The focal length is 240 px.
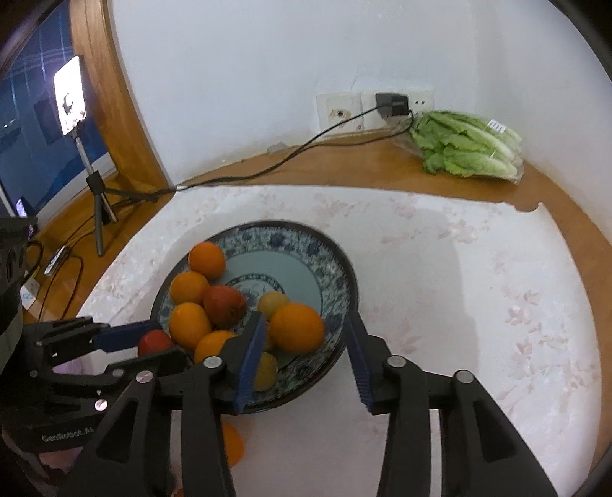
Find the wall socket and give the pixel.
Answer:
(370, 121)

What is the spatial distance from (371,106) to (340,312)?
0.424 m

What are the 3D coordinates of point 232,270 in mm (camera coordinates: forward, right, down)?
(212, -68, 12)

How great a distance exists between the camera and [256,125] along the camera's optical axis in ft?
1.285

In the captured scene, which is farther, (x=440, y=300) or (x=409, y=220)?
(x=409, y=220)

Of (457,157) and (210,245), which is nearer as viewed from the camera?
(210,245)

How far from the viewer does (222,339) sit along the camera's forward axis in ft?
0.432

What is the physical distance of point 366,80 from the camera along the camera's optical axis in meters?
0.352

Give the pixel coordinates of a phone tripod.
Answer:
(98, 203)

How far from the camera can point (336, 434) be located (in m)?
0.111

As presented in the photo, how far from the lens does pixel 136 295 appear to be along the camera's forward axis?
0.710ft

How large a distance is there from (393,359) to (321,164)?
0.333 meters

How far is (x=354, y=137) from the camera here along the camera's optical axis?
1.364ft

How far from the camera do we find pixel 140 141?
32.9cm

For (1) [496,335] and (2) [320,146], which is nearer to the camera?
(1) [496,335]

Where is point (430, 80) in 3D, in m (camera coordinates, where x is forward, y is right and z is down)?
(0.350, 0.270, -0.387)

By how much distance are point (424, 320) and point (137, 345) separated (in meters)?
0.216

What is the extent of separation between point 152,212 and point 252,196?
21.6 cm

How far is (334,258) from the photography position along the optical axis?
0.188 metres
